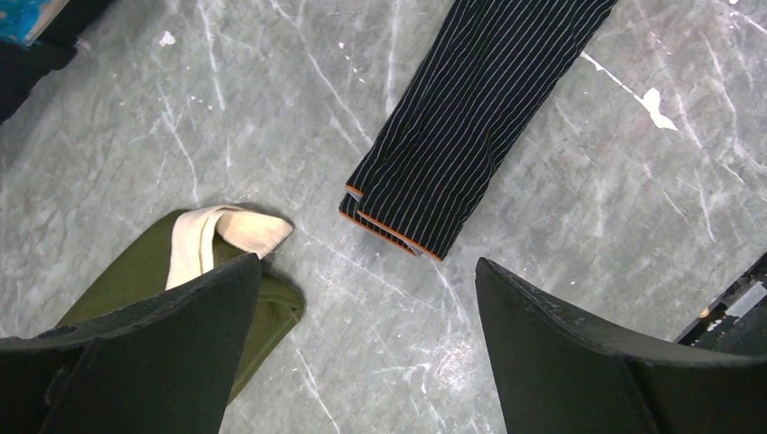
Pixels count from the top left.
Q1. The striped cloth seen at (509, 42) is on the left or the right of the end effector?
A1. right

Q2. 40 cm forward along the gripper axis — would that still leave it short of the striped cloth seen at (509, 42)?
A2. No.

